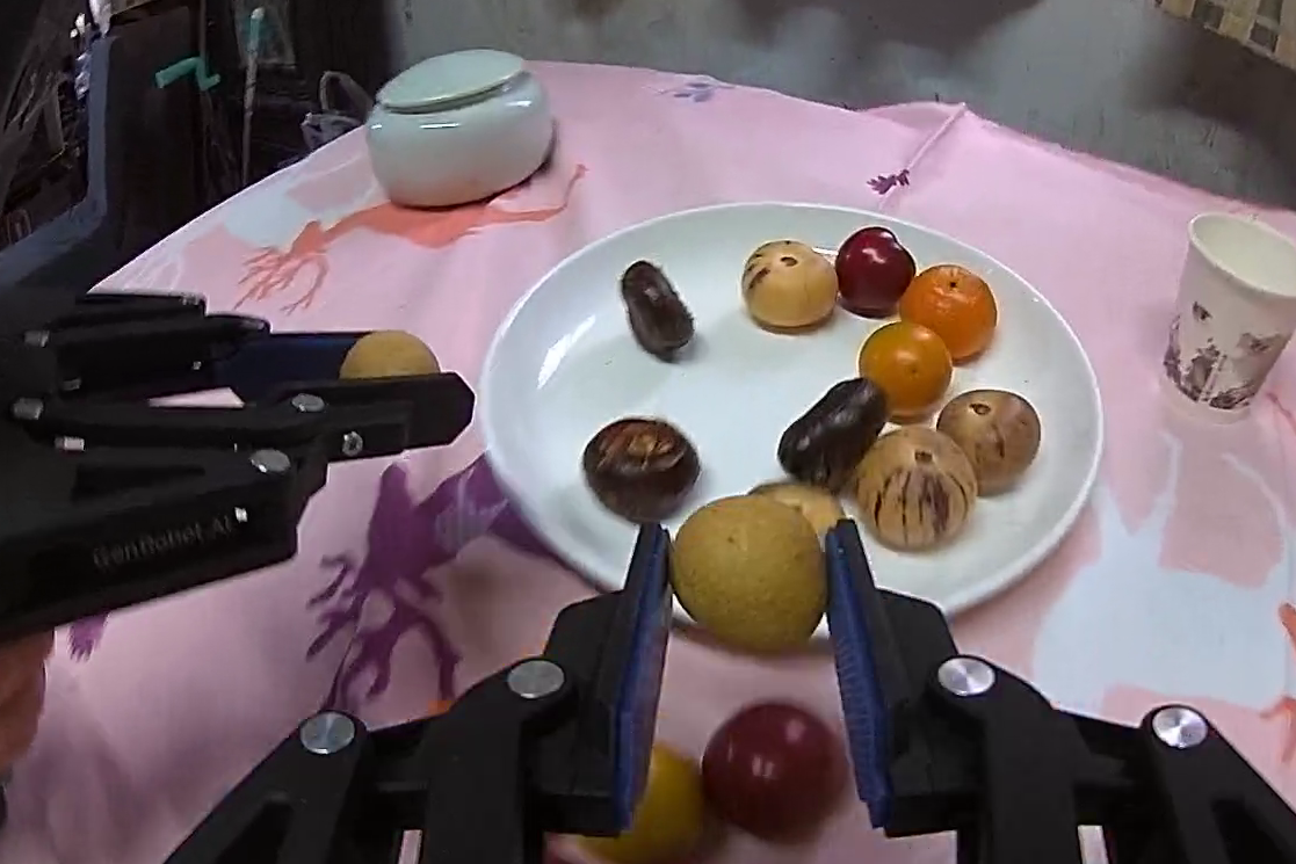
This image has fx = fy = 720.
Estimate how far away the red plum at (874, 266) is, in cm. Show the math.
Actual size ≈ 4.5 cm
Edges: (852, 313), (892, 231)
Size in pixels = √((892 − 852)² + (313 − 231)²) = 91 px
Depth = focal length × actual size / size in pixels = 720 × 4.5 / 91 = 35.6 cm
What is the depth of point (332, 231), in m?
0.430
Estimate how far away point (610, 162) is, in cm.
47.3
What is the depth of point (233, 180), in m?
1.414
